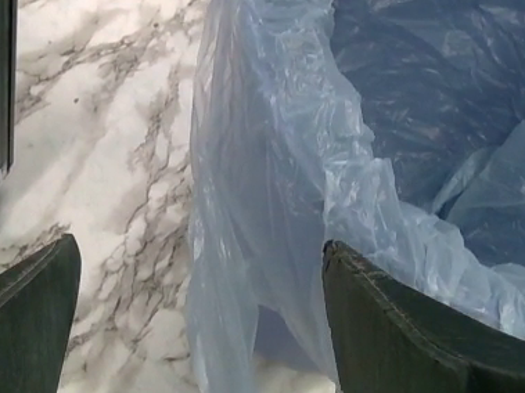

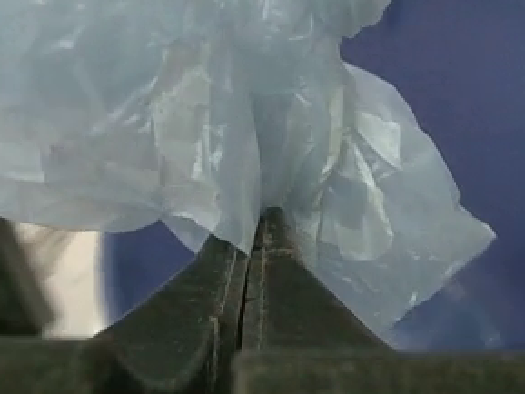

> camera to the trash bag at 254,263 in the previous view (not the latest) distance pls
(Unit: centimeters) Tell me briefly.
I'd say 21.4 centimeters.
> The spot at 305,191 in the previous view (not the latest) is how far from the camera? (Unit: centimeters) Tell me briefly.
Depth: 18.5 centimeters.
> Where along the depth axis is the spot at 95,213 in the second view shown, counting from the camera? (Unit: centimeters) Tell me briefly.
It's roughly 14.3 centimeters from the lens.
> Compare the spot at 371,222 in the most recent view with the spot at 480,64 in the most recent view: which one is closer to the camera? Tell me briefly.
It's the spot at 371,222 in the most recent view.
